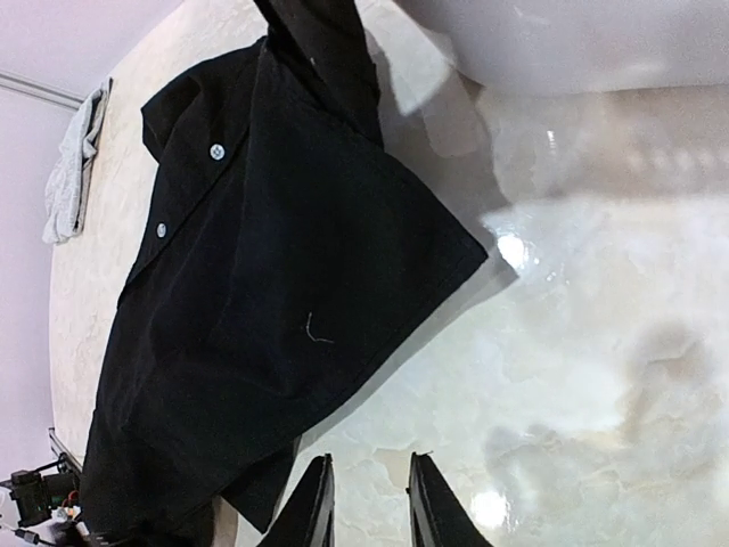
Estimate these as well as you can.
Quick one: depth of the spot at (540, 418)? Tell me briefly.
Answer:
16.2 cm from the camera.
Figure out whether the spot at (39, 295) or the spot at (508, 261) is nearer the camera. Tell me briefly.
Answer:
The spot at (508, 261), I think.
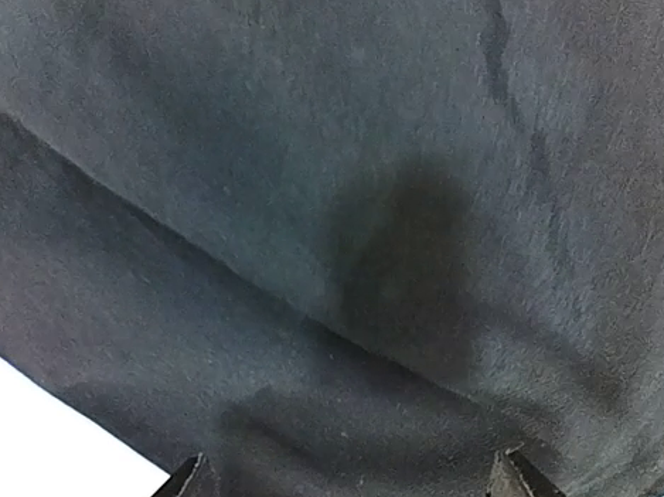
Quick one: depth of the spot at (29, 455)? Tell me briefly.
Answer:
19.2 cm from the camera.
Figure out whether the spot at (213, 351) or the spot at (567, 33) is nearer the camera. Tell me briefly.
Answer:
The spot at (567, 33), I think.
